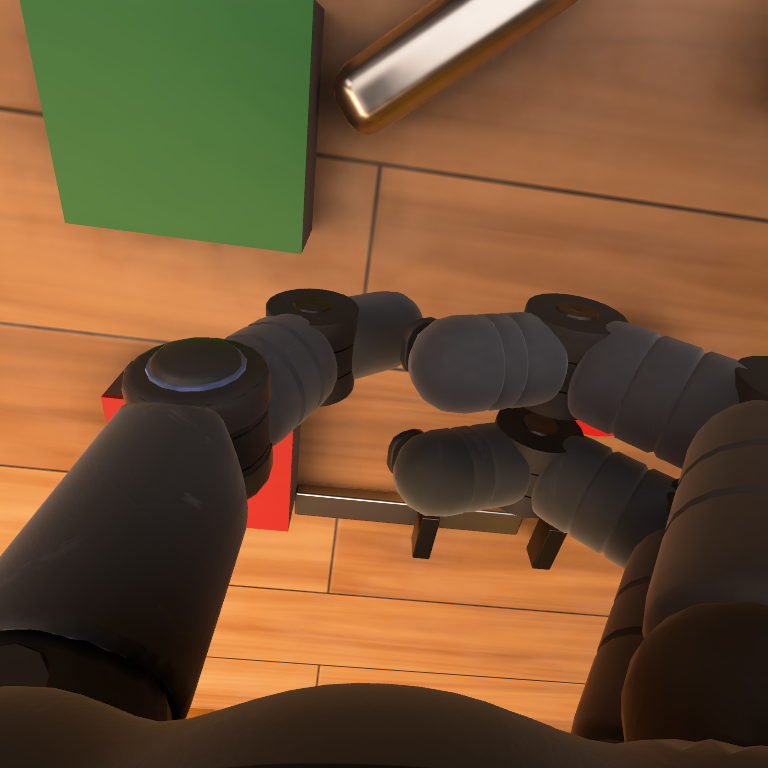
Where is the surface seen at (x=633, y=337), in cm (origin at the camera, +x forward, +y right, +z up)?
(9.7, 4.8, 0.9)

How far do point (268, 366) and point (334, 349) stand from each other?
25 mm

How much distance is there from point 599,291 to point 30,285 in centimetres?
30.5

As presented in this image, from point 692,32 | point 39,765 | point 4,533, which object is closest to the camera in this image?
point 39,765

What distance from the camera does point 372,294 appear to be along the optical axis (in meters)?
0.141

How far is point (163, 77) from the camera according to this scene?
0.602 ft

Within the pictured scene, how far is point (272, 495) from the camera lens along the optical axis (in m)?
0.298

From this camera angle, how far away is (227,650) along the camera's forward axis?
0.456 metres

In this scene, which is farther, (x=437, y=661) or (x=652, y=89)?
(x=437, y=661)

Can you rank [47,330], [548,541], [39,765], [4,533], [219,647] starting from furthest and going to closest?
[219,647] → [4,533] → [548,541] → [47,330] → [39,765]

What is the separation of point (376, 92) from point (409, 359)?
14.2 centimetres

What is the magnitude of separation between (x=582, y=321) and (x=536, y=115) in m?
0.165

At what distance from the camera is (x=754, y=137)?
22.9cm

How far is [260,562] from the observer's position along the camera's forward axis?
1.278 ft

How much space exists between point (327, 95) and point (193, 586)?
0.218m

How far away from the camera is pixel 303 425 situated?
0.317 m

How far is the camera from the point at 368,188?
0.789 ft

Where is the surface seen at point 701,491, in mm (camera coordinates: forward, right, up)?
(67, 43, -15)

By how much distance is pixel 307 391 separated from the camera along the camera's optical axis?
0.113 meters

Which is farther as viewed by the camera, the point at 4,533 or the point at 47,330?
the point at 4,533

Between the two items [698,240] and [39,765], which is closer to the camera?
[39,765]

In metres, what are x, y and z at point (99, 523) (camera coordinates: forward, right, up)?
(0.062, -0.035, -0.017)

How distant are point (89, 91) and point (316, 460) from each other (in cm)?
22.7
